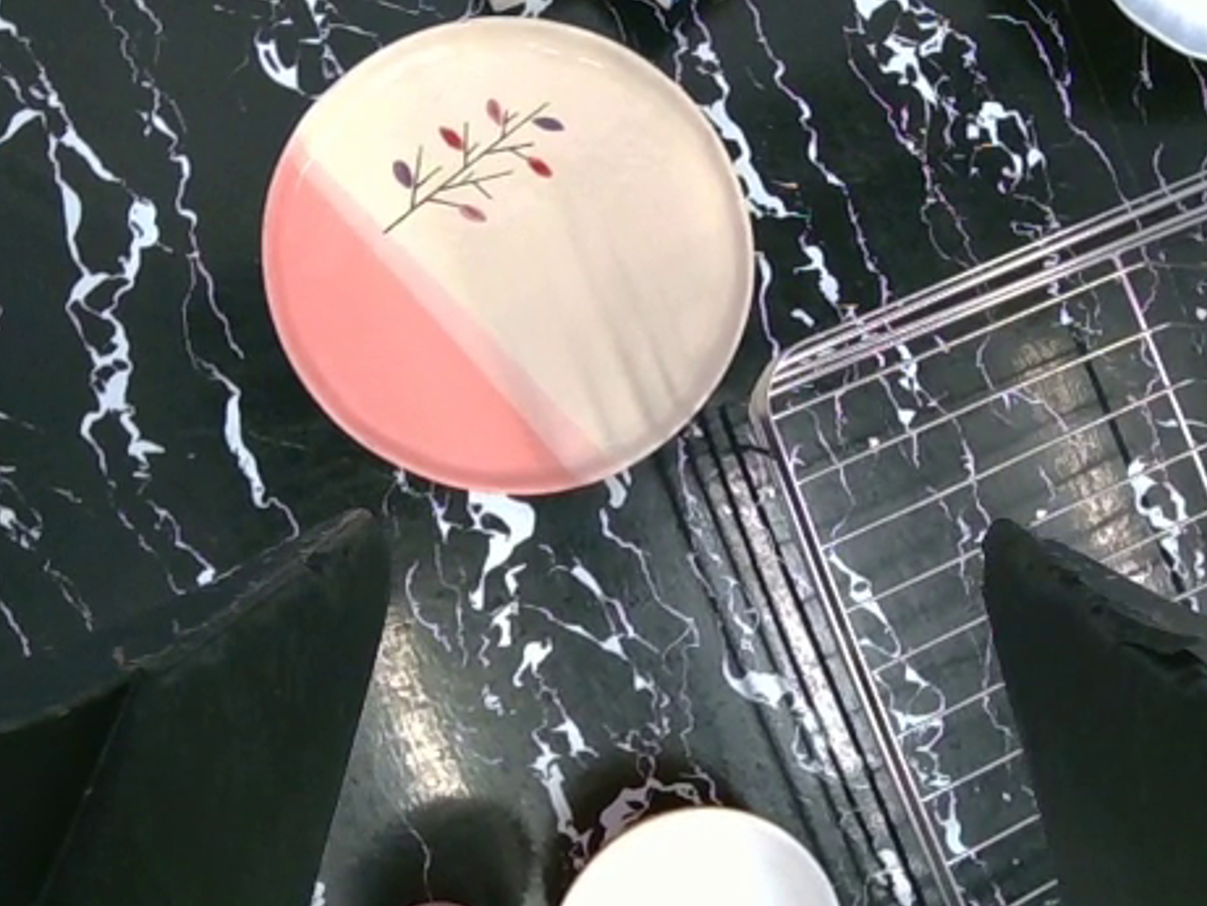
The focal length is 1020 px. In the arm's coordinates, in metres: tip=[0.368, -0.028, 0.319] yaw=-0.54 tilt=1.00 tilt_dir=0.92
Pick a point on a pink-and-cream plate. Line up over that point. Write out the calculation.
Pink-and-cream plate: pixel (509, 229)
Going straight down, the gripper lands at: (570, 528)
Offset right in the picture ≈ -0.032 m
Offset up in the picture ≈ 0.130 m
Picture right, in the arm's axes = (cos(yaw), sin(yaw)) = (cos(-0.54), sin(-0.54)) = (0.858, -0.514)
Picture up, in the arm's axes = (-sin(yaw), cos(yaw)) = (0.514, 0.858)
Move = offset right × picture right + offset up × picture up = -0.032 × (0.858, -0.514) + 0.130 × (0.514, 0.858) = (0.039, 0.128) m
New position = tip + move = (0.368, -0.028) + (0.039, 0.128) = (0.407, 0.100) m
Length of the move = √(0.039² + 0.128²) = 0.134 m
Lined up before moving (within 0.02 m)? 0.134 ≥ 0.02, so no
